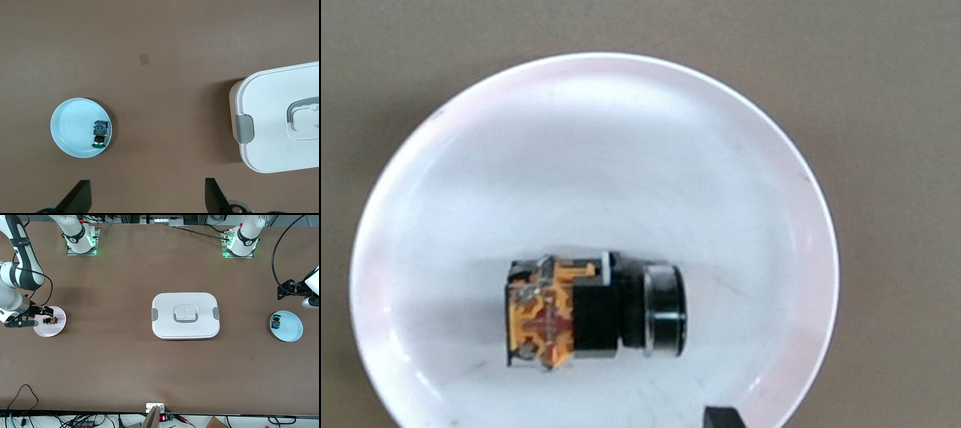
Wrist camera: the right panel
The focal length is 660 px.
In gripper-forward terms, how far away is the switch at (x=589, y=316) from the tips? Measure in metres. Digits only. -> 0.077
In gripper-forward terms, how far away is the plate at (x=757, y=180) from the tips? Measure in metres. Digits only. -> 0.098
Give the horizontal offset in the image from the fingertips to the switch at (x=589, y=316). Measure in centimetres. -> right: 2.3
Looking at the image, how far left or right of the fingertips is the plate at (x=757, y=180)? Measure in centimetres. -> right: 8.9
